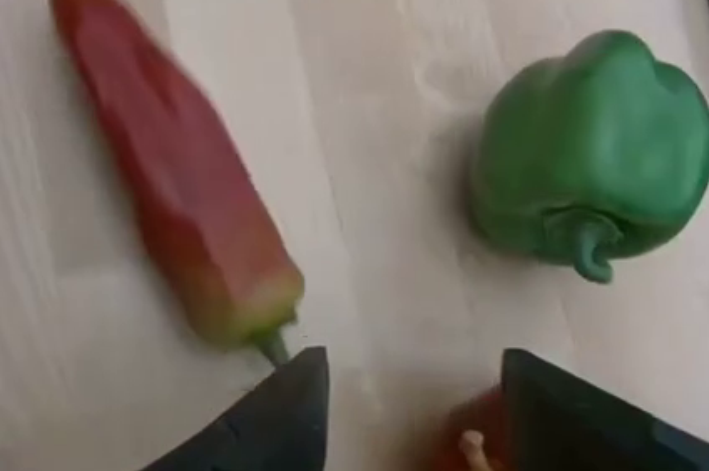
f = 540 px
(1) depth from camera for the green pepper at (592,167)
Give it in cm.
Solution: 16.9 cm
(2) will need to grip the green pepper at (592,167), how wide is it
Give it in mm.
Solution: 79 mm
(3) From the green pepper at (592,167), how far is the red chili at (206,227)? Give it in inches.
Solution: 4.7 in
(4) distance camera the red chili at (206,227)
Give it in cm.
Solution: 15.1 cm
